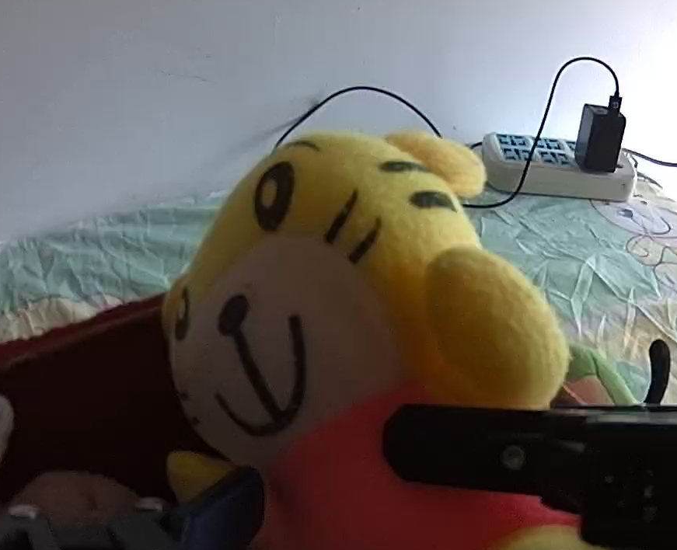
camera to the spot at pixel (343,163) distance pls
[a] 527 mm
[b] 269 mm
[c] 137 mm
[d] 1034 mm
[c]
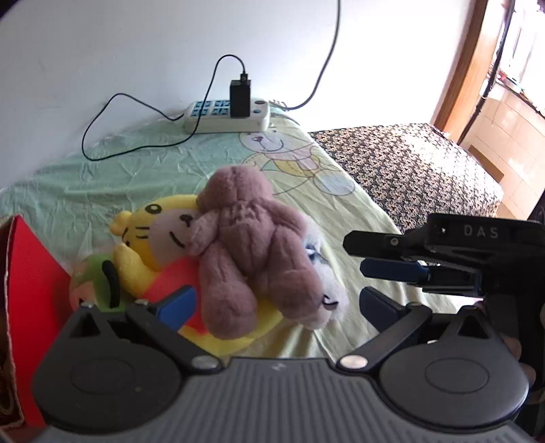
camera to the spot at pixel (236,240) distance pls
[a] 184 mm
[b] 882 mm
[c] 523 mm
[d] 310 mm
[a]
